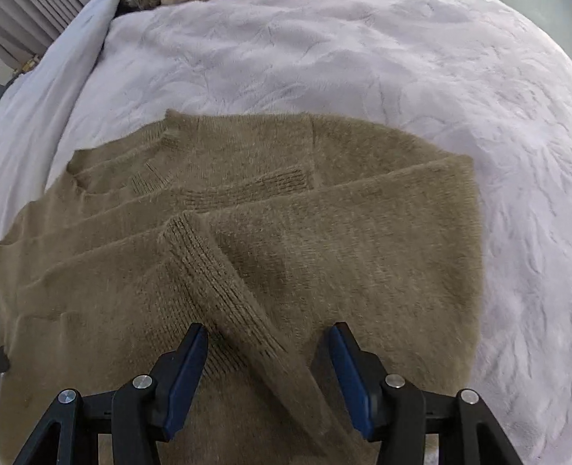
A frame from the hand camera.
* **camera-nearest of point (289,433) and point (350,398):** point (350,398)
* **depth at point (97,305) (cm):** 14.4
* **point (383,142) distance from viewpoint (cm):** 14.3
